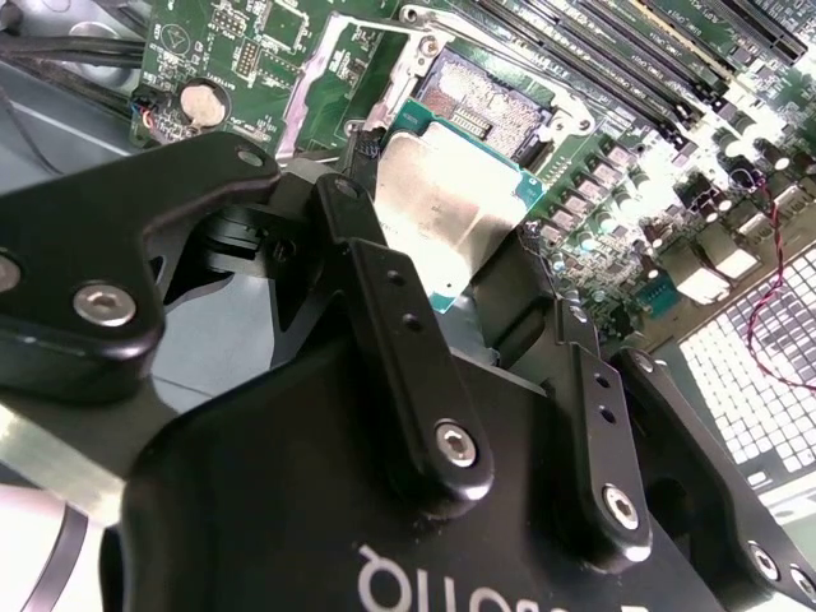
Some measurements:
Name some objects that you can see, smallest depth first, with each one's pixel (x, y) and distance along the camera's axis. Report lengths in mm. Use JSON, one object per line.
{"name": "green motherboard", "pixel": [661, 83], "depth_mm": 219}
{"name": "white round object", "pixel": [747, 126], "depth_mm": 225}
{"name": "black cable", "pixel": [101, 45], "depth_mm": 226}
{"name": "white round object", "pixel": [200, 103], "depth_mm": 229}
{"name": "black cable", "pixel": [124, 61], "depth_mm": 230}
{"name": "white round object", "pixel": [731, 145], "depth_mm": 231}
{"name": "black cable", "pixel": [117, 105], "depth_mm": 251}
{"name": "white round object", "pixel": [644, 185], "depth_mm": 254}
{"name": "white round object", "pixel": [627, 204], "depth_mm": 257}
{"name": "white round object", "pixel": [606, 222], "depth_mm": 266}
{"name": "white round object", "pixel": [587, 241], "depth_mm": 274}

